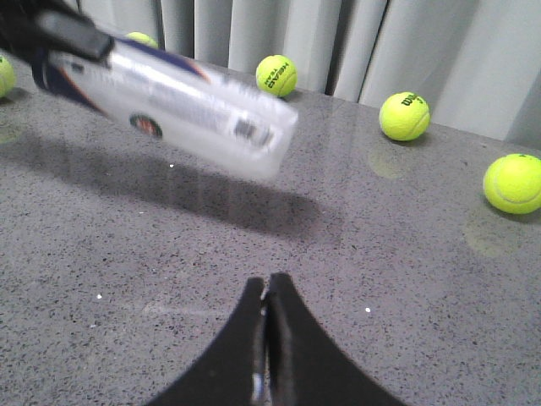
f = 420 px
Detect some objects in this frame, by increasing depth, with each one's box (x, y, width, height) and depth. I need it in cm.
- yellow tennis ball: [484, 154, 57, 60], 44.6 cm
- yellow tennis ball: [379, 92, 51, 49], 56.4 cm
- yellow tennis ball: [255, 55, 43, 42], 64.1 cm

